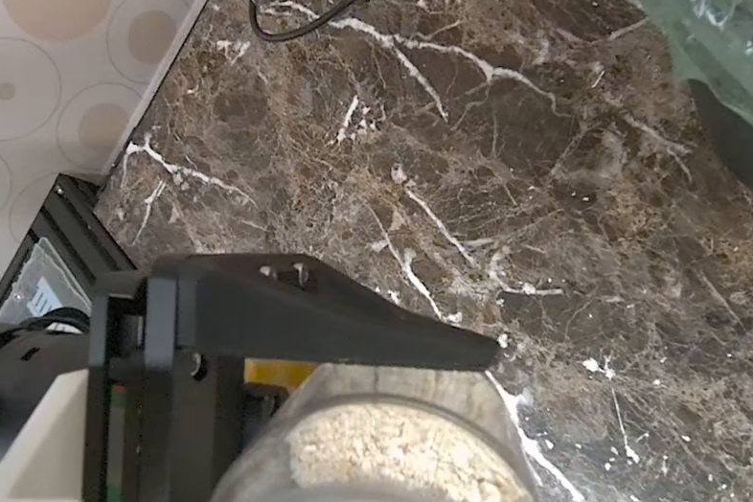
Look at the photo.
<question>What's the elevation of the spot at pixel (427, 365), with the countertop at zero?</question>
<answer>It's 28.6 centimetres up.</answer>
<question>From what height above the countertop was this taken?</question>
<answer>It's 44.4 centimetres up.</answer>
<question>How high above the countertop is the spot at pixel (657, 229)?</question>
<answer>Its height is 0.0 centimetres.</answer>
